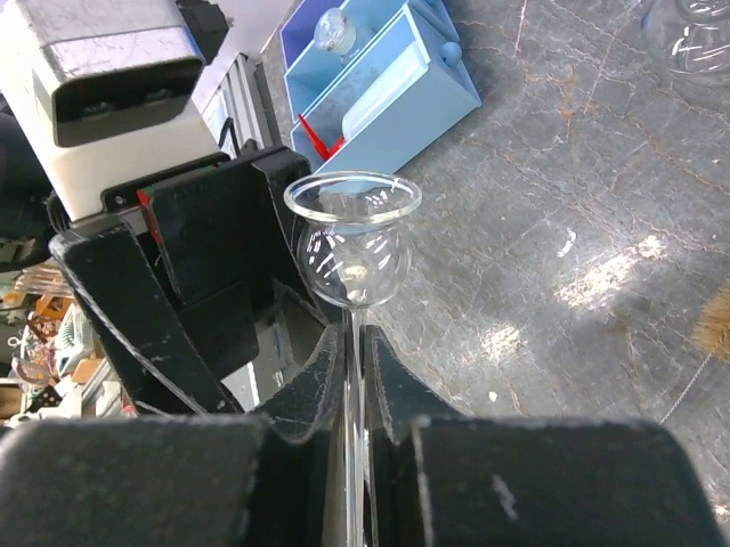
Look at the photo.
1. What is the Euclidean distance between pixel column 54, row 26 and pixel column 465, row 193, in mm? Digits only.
317
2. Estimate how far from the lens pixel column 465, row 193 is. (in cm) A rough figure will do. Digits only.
38
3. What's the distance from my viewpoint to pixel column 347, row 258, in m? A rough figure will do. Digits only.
0.13
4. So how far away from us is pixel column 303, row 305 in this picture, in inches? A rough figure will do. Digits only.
7
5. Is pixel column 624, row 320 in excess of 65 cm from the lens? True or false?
False.
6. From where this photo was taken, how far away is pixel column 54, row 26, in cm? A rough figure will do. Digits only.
11
